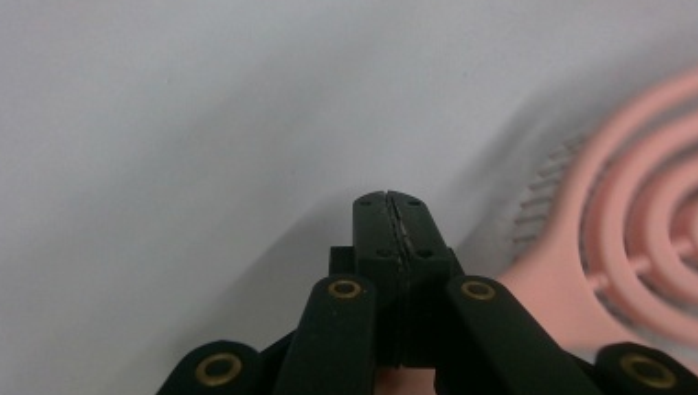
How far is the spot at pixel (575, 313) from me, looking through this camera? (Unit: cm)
9.6 cm
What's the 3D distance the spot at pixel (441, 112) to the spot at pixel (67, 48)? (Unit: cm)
13.5 cm
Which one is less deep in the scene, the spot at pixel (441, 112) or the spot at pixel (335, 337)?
the spot at pixel (335, 337)
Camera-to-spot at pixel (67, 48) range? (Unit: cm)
14.2 cm
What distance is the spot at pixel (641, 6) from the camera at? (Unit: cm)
14.4 cm
